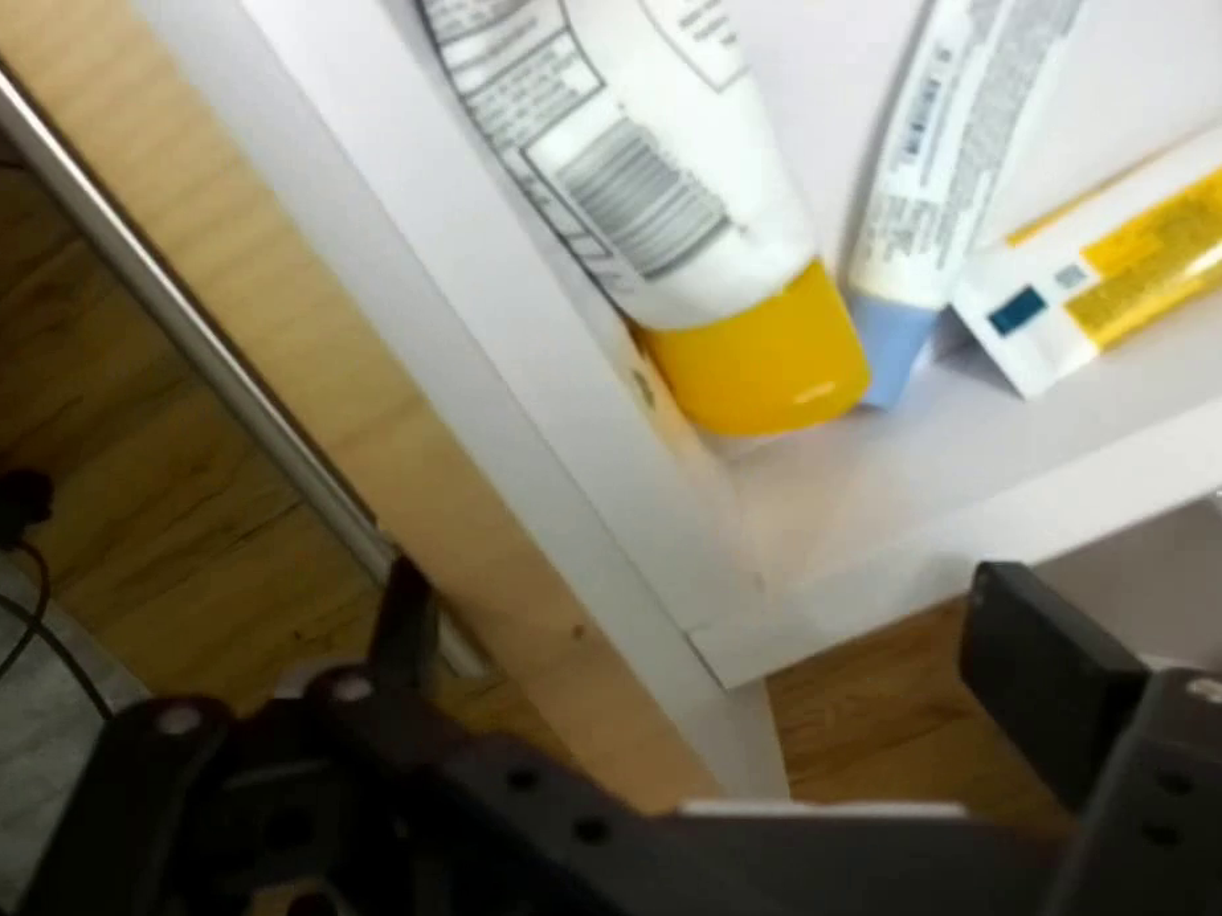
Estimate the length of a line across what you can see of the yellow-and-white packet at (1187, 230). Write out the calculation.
Real size ≈ 2.6 cm
Endpoints: (1148, 162), (1220, 285)
Apparent size = √((1220 - 1148)² + (285 - 162)²) = 143 px
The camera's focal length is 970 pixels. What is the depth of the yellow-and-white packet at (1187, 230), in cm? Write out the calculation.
Distance from the camera = focal length × real size / apparent size = 970 × 2.6 / 143 = 17.6 cm
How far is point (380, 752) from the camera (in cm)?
10.3
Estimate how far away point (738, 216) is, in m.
0.156
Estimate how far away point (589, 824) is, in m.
0.086
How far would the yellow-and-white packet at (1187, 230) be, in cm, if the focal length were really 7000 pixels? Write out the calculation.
Distance from the camera = focal length × real size / apparent size = 7000 × 2.6 / 143 = 127.3 cm
